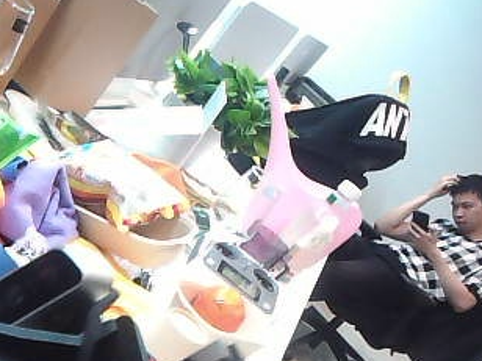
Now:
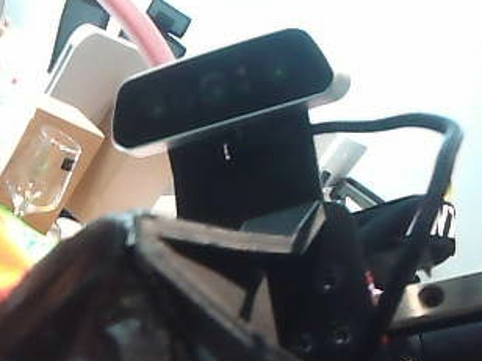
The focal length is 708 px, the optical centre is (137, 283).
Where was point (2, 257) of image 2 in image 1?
out of view
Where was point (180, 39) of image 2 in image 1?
out of view
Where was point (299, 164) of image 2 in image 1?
moved
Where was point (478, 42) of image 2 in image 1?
out of view
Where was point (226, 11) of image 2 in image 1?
out of view
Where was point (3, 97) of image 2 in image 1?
out of view
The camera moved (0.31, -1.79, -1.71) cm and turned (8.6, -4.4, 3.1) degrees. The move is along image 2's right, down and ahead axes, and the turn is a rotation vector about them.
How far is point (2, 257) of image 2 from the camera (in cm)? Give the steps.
Match in image 1: out of view, so can't triangulate
Estimated depth ≈ 82.0 cm
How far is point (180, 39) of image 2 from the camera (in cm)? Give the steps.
Match in image 1: out of view, so can't triangulate
Estimated depth ≈ 475.0 cm
